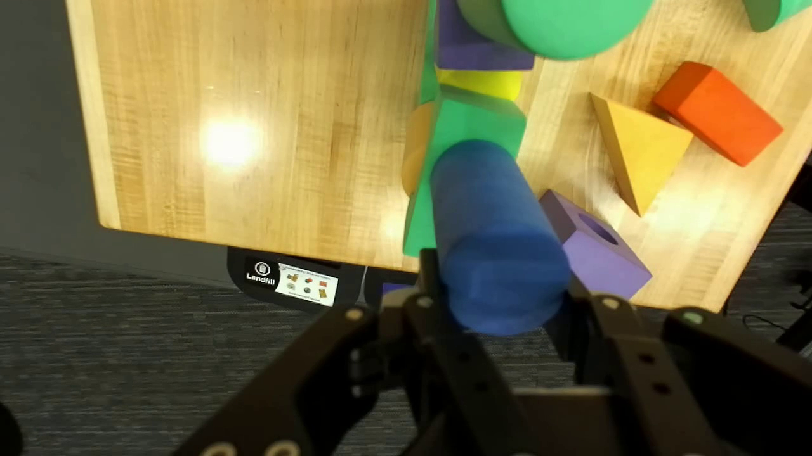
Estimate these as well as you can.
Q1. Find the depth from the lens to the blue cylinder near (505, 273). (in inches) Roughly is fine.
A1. 5

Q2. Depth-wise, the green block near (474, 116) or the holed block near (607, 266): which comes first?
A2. green block

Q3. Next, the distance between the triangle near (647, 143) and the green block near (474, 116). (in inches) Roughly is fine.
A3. 8

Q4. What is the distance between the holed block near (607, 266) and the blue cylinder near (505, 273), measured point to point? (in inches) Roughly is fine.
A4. 10

